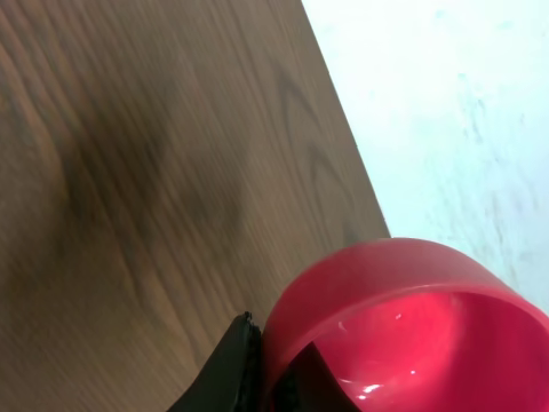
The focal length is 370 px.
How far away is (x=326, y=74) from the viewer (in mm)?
461

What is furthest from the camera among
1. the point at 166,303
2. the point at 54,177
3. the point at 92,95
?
the point at 166,303

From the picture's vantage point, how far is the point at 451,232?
50.3 cm

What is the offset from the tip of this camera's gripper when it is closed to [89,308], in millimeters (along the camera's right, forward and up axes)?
(-108, 124, -28)

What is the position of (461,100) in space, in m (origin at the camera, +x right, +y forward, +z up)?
(0.205, 0.409, 0.116)

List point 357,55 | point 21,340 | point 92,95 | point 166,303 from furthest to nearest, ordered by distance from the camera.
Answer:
point 357,55 > point 166,303 > point 92,95 > point 21,340

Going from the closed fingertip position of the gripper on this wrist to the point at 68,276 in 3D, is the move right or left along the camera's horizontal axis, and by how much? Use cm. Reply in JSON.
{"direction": "left", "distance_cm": 11.7}

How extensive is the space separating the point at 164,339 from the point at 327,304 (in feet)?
0.700

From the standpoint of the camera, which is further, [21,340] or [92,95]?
[92,95]

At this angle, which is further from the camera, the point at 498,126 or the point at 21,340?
the point at 498,126

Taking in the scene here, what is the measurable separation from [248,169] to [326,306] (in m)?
0.272

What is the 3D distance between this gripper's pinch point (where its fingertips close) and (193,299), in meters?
0.194

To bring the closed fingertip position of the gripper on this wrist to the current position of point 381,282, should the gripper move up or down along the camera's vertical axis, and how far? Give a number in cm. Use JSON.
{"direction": "up", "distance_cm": 1.9}

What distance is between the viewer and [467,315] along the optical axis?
0.328 feet

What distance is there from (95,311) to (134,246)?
0.046 metres

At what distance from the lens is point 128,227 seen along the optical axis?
244 millimetres

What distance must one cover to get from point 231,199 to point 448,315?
0.233 metres

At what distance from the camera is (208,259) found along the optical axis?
0.292 metres

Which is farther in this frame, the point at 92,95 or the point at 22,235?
the point at 92,95

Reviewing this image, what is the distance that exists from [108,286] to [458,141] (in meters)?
0.399

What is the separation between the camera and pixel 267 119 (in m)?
0.365

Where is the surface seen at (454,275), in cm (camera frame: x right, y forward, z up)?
(3.5, 7.2, -1.3)

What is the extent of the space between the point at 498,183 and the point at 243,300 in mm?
332

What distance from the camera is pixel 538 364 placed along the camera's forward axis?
85 mm

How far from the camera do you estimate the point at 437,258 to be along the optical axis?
0.255ft

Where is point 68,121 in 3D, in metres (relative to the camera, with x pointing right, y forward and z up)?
(-0.125, 0.221, 0.051)

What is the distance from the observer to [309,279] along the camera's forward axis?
83 millimetres
